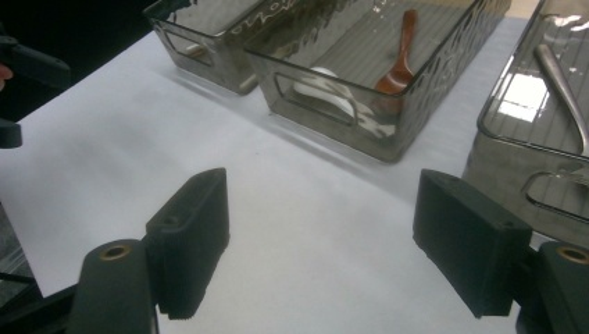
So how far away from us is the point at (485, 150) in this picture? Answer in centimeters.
17.0
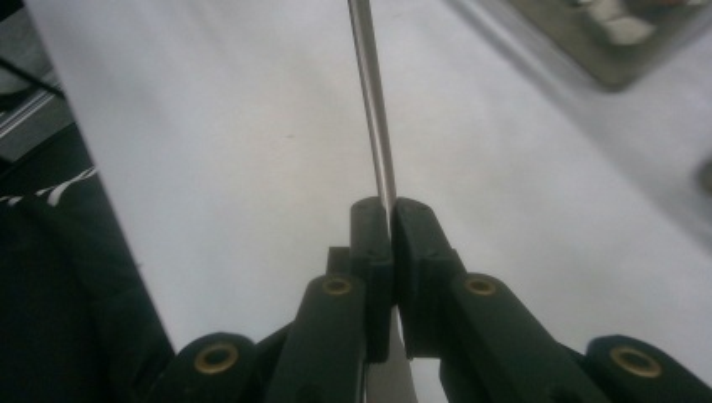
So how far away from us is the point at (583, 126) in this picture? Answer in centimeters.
18.3
